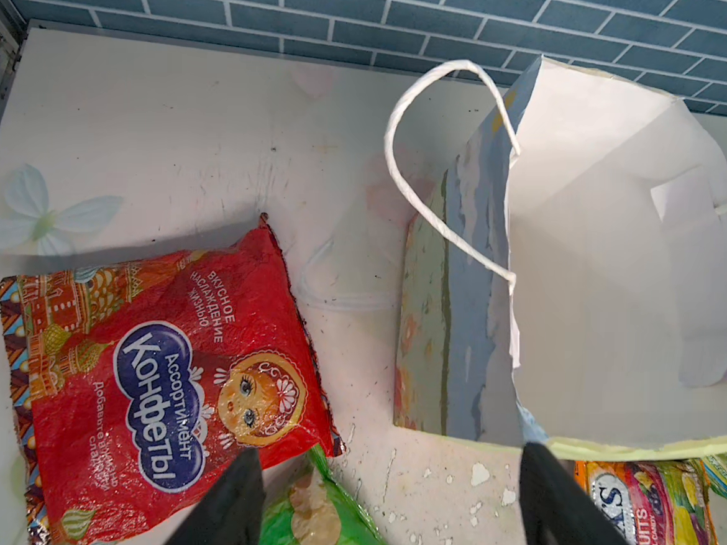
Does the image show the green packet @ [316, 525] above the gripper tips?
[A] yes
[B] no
[B] no
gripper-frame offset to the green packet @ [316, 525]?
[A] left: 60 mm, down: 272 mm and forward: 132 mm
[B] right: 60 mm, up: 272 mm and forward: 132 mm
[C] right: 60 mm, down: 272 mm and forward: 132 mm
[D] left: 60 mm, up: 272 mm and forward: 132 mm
[A] left: 60 mm, down: 272 mm and forward: 132 mm
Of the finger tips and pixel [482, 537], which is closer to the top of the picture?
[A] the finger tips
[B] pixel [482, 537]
[A] the finger tips
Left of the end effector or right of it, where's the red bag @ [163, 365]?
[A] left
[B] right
[A] left
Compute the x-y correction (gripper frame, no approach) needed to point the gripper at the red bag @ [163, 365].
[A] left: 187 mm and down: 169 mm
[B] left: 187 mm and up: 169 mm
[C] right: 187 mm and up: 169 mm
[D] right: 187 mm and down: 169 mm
[A] left: 187 mm and down: 169 mm
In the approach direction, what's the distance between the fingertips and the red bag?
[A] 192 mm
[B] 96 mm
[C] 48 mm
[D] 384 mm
[A] 192 mm
